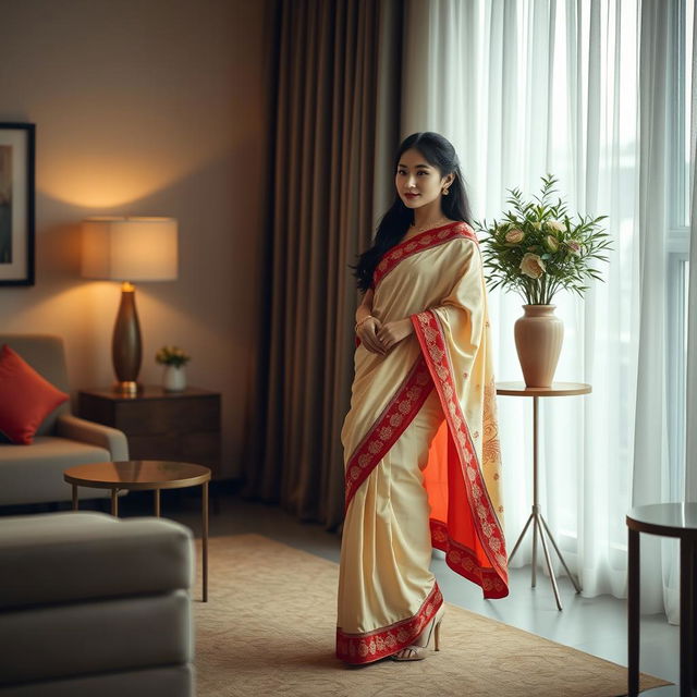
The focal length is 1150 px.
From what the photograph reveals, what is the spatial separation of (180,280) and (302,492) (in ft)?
4.35

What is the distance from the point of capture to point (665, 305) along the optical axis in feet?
13.1

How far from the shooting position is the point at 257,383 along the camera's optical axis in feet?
20.2

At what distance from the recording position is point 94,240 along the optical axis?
5.50 meters

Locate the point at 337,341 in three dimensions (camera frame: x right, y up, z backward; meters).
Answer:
(-0.05, 0.03, -5.41)

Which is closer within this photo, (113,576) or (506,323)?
(113,576)

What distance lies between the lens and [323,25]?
5523 millimetres

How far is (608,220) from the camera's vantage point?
14.0 ft

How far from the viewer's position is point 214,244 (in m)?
6.17

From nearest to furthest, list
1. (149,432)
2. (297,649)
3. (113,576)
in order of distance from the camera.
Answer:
1. (113,576)
2. (297,649)
3. (149,432)

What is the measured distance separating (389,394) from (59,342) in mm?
2509

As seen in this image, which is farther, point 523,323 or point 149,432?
point 149,432

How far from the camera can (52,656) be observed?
94.0 inches

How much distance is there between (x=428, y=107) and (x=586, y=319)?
1203 millimetres

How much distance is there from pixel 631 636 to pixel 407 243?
140 cm

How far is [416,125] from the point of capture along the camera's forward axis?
490 cm

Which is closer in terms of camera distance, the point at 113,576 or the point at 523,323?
the point at 113,576

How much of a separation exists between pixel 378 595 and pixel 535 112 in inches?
82.0

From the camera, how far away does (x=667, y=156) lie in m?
3.94

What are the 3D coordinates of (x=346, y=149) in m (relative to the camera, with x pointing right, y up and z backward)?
(-0.01, 0.92, -5.33)

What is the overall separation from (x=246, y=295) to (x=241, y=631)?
277 centimetres

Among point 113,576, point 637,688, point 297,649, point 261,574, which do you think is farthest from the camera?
point 261,574

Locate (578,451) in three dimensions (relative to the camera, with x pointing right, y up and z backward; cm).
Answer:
(88, -39, -440)
